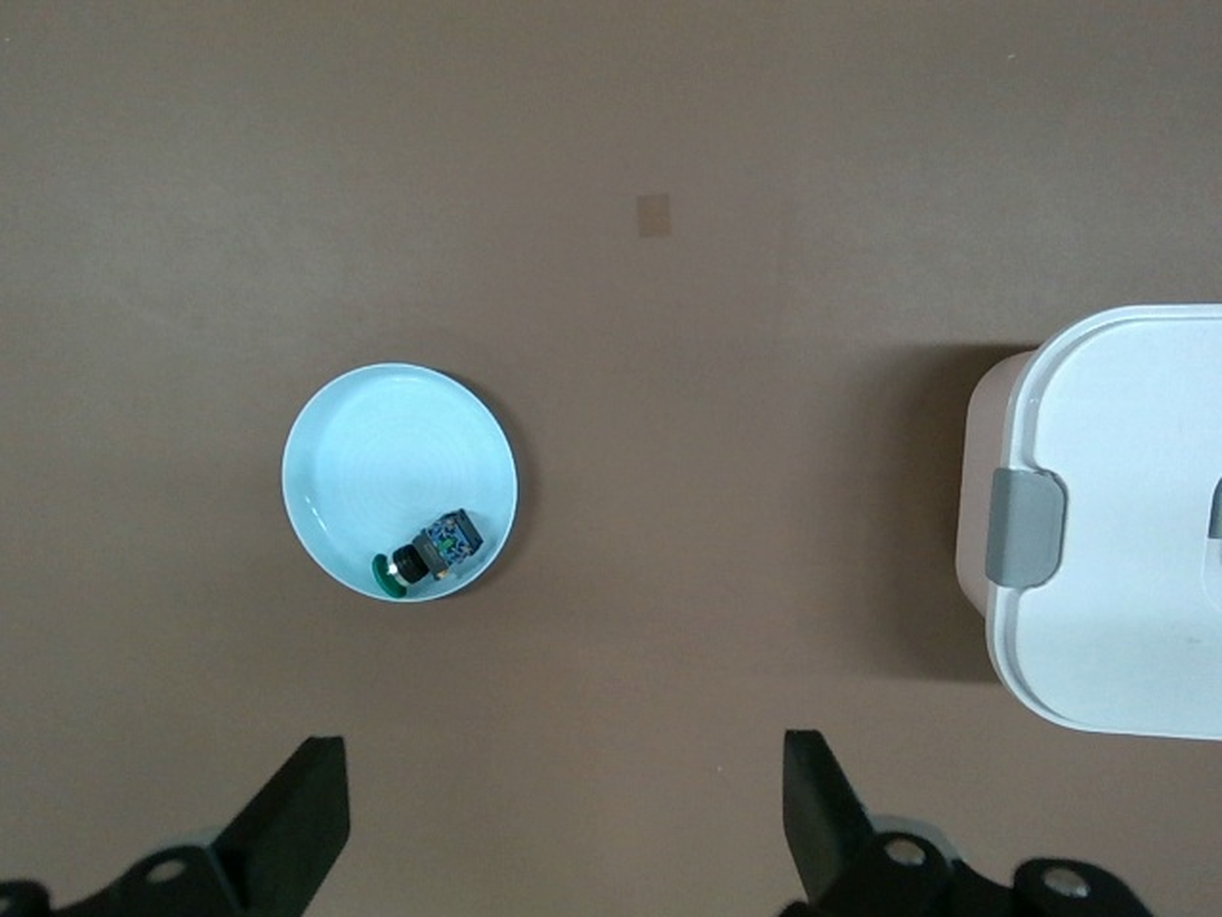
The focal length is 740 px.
### If the photo were rotated a quarter turn counterclockwise, would the plate at (382, 461) end up nearer the bottom or top?
Bottom

### If I add a logo on one half, which half makes it overlap the plate at (382, 461), left or right?
Left

